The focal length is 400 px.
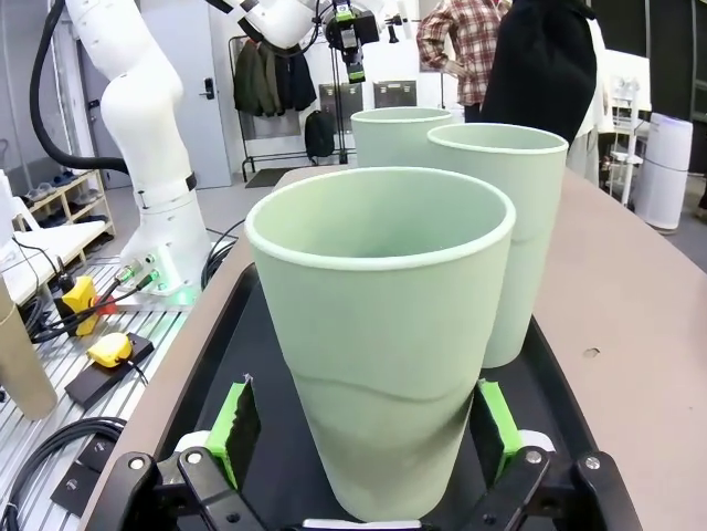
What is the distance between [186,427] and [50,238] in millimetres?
934

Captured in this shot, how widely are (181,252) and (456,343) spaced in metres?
0.631

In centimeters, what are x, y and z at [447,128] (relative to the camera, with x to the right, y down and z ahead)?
(6.0, -9.8, 24.3)

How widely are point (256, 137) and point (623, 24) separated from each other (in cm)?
438.3

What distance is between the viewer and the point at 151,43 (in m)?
0.521

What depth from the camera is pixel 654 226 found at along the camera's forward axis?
2.381 m

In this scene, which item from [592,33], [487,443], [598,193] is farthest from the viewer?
[592,33]

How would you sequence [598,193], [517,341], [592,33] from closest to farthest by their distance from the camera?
[517,341]
[598,193]
[592,33]

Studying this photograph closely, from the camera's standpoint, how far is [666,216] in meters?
2.271

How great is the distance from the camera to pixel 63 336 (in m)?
0.578

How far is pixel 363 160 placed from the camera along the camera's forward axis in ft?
1.053

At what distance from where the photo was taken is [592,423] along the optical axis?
0.221 meters

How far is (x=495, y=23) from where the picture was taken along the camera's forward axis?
1.568 meters

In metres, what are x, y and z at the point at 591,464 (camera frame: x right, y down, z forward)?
(0.060, 0.047, 0.082)

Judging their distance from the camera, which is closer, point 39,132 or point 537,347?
point 537,347

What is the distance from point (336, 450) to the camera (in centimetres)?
14.7

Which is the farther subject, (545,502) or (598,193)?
(598,193)

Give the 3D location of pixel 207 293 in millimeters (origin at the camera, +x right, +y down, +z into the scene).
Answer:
(-153, 14, 393)

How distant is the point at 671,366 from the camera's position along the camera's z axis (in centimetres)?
24.9

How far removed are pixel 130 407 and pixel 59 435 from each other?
11.2cm

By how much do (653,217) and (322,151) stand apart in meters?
3.049

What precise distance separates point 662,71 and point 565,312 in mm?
5000

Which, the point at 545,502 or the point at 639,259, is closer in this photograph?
the point at 545,502
